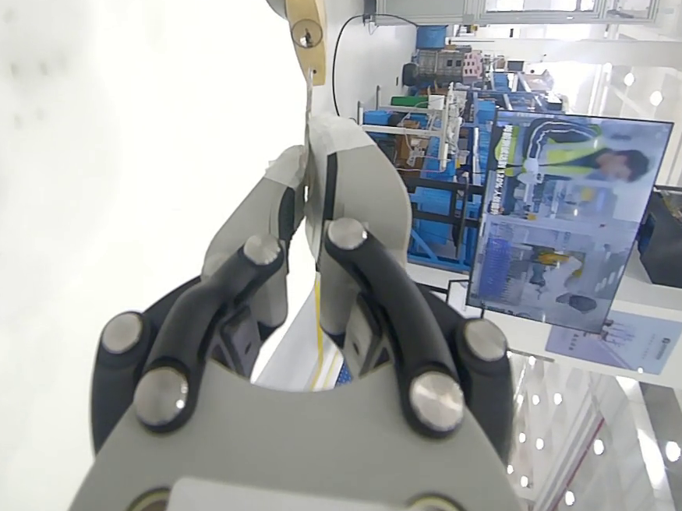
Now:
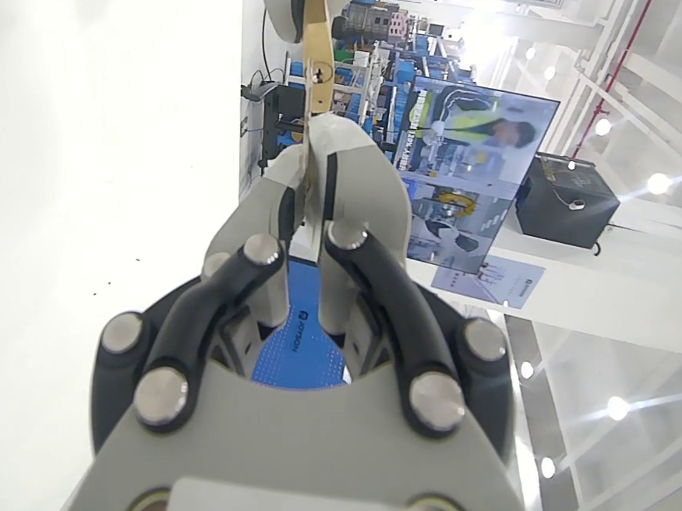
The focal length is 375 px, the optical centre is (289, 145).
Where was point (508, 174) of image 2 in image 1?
[623, 211]
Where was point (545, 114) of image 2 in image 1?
[658, 139]
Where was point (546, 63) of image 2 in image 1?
[650, 88]
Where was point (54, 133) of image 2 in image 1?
[126, 156]
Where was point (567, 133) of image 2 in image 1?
out of view
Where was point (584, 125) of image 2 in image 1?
out of view
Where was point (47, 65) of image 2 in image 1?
[119, 92]
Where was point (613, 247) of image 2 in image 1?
out of view
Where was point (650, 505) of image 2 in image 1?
out of view
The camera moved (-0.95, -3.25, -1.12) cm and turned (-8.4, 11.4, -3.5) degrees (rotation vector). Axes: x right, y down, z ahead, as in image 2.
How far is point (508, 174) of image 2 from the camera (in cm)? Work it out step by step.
Same point in image 1: (623, 211)
Lens distortion: too large to triangulate
Estimated depth ~ 207.4 cm
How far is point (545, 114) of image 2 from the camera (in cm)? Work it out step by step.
Same point in image 1: (658, 139)
Lens distortion: too large to triangulate
Estimated depth ~ 188.2 cm
